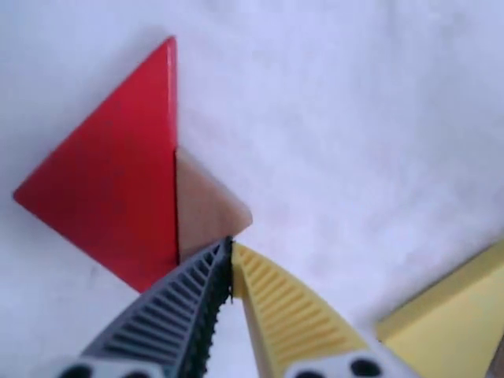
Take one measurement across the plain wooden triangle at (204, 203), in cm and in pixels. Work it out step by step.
Physical size ≈ 2.0 cm
Opposite edges: (177, 204), (243, 202)
Apparent size = √((243 - 177)² + (204 - 202)²) = 66 px
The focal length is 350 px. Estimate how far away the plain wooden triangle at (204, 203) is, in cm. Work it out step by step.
Depth = focal length × physical size / apparent size = 350 × 2.0 / 66 = 10.6 cm
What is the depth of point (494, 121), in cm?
10.3
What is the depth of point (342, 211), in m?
0.117
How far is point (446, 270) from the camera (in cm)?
12.8
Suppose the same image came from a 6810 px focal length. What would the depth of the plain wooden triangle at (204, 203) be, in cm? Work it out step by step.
Depth = focal length × physical size / apparent size = 6810 × 2.0 / 66 = 206.4 cm
